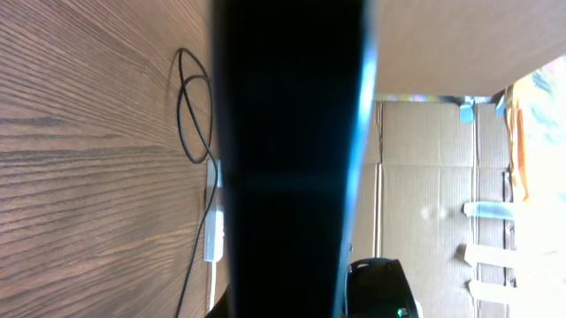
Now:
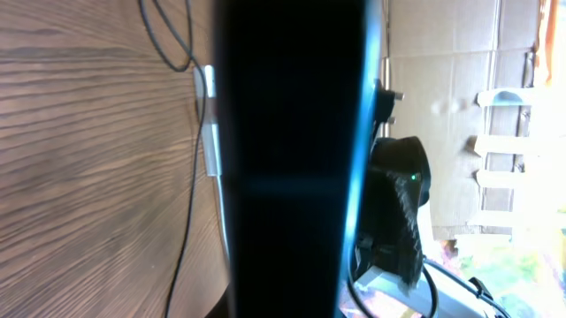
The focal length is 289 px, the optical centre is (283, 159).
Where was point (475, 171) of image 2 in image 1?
[467, 281]
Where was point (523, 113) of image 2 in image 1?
[507, 227]
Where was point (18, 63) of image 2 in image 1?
[85, 160]
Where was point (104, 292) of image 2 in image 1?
out of view
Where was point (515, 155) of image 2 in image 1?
[505, 268]
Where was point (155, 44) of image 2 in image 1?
[182, 141]
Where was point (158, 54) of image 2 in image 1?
[183, 149]
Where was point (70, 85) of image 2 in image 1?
[114, 176]
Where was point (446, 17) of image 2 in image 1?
[431, 135]
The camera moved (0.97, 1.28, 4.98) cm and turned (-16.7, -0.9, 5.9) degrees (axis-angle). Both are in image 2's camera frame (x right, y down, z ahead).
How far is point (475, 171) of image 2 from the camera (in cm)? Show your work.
Same point in image 1: (467, 281)
Lens distortion: small
Without the rotation = (467, 281) rotated by (16.7, 0.9, -5.9) degrees = (468, 173)
Disparity in x = 468 - 475 = -7 px, too small to triangulate
Depth: about 90.4 cm
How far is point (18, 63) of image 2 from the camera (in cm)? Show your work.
Same point in image 1: (85, 160)
Lens distortion: small
Without the rotation = (85, 160) rotated by (16.7, 0.9, -5.9) degrees = (82, 95)
Disparity in x = 82 - 18 = 64 px
Pixels from centre = 82 - 283 = -201 px
Depth = (focal length * move right - pixels from centre * move ahead) / disparity = (289 * 0.97 - (-201) * 4.98) / 64 = (280.33 - (-1000.98)) / 64 = 1281.31 / 64 = 20.0 cm
